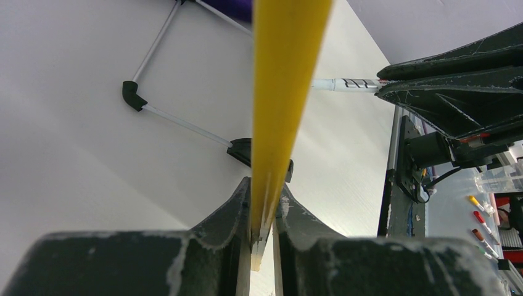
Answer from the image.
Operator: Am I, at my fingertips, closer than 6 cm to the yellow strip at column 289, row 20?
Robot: No
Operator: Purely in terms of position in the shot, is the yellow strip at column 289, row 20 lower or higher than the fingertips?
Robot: Higher
